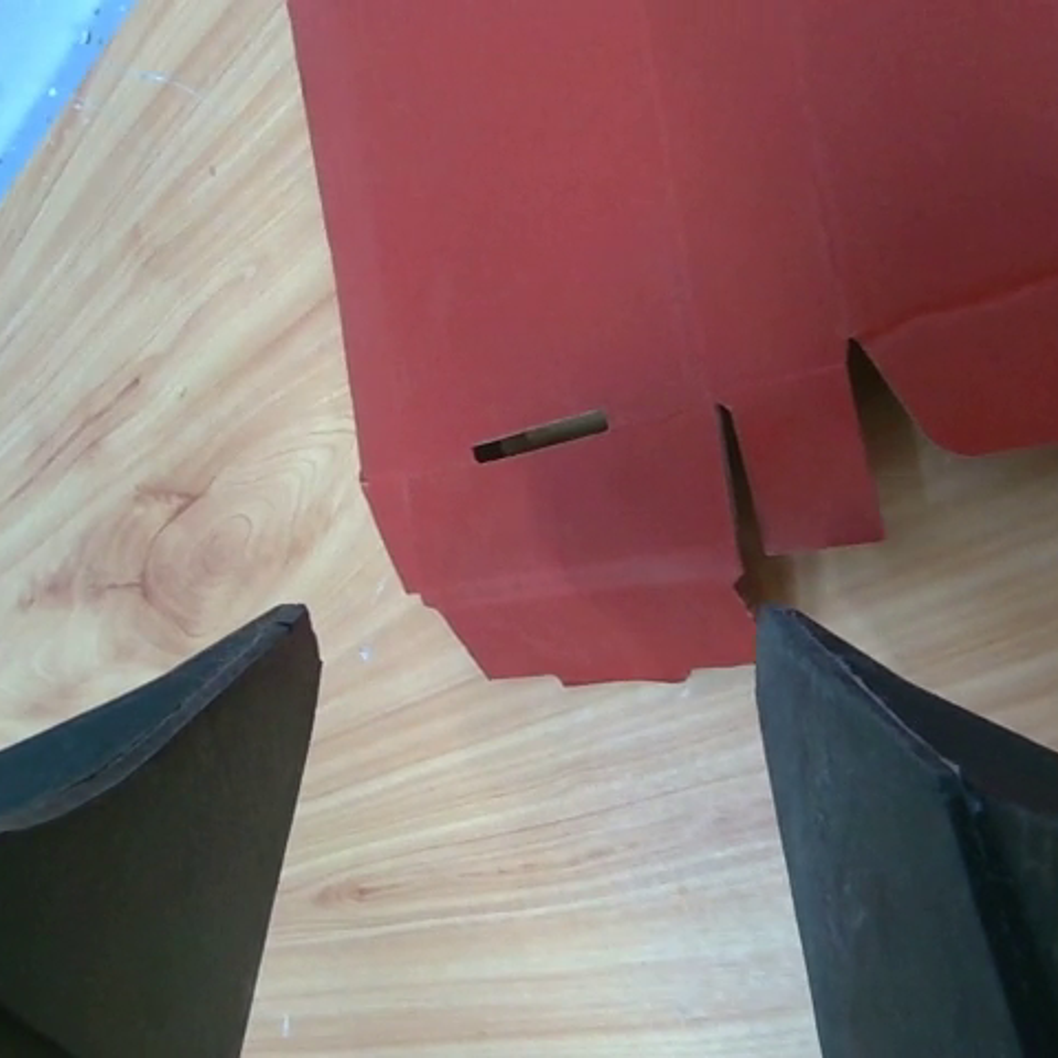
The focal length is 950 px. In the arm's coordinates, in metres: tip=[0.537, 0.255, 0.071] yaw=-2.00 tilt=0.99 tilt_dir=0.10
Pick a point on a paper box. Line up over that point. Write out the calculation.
Paper box: at (558, 221)
Spot straight below the gripper: (620, 608)
Error right in the image ≈ -0.012 m
Error up in the image ≈ 0.072 m
Image right, in the arm's axes = (cos(yaw), sin(yaw)) = (cos(-2.00), sin(-2.00)) = (-0.416, -0.909)
Image up, in the arm's axes = (-sin(yaw), cos(yaw)) = (0.909, -0.416)
Move = error right * image right + error up * image up = -0.012 * (-0.416, -0.909) + 0.072 * (0.909, -0.416) = (0.070, -0.019) m
Goal = tip + move = (0.537, 0.255) + (0.070, -0.019) = (0.607, 0.236) m
Length of the move = sqrt(0.070^2 + (-0.019)^2) = 0.073 m
Lined up before the move (within 0.02 m)? 0.073 >= 0.02, so no
